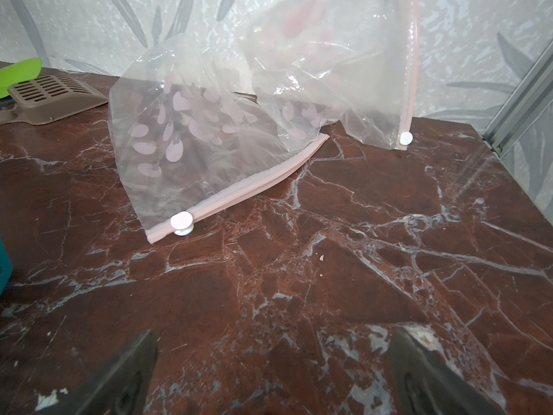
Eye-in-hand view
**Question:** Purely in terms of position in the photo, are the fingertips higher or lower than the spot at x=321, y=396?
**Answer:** higher

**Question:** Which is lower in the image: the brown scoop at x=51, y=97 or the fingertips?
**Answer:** the fingertips

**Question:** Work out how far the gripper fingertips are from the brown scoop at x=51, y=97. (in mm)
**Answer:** 395 millimeters

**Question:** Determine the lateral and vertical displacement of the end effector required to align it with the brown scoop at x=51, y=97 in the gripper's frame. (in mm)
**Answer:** 285 millimeters to the left and 66 millimeters up

